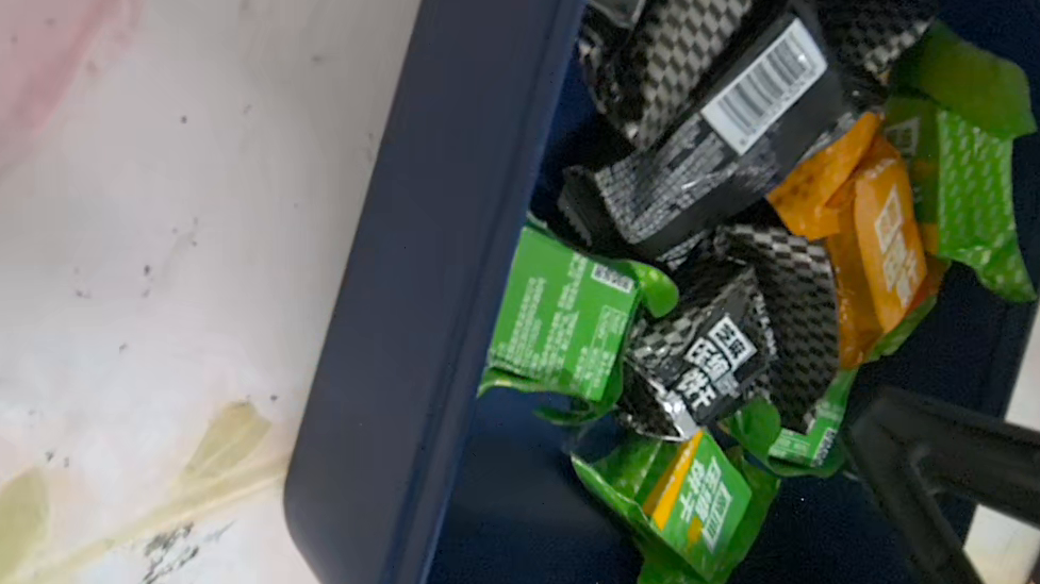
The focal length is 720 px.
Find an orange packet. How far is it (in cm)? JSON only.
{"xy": [808, 194], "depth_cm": 18.7}
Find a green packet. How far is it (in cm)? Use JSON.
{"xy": [688, 499], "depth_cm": 20.1}
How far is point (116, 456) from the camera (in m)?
0.150
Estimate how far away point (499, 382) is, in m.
0.167
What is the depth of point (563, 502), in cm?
20.9
